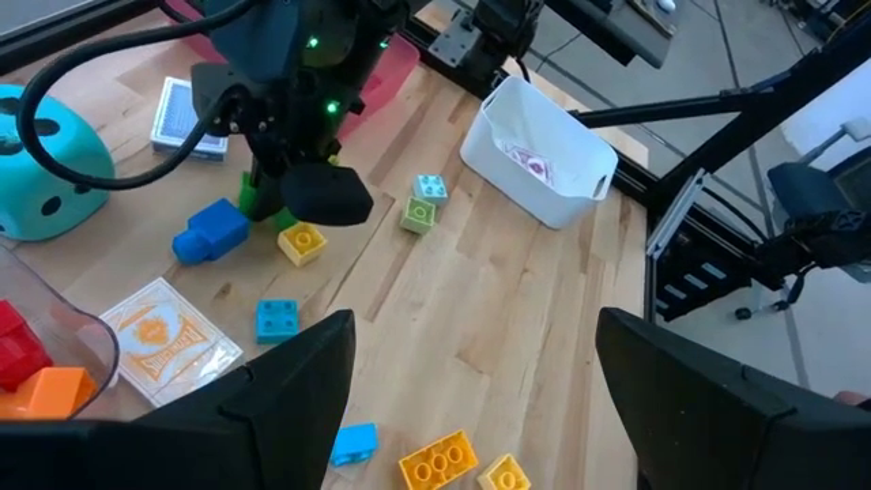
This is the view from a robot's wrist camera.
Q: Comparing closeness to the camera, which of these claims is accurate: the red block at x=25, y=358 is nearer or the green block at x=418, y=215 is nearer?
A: The red block is nearer.
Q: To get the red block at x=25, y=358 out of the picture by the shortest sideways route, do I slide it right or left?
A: Left.
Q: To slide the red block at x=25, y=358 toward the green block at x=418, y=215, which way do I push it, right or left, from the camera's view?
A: Right.
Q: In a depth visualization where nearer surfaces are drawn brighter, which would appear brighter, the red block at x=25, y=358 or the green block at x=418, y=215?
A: The red block.
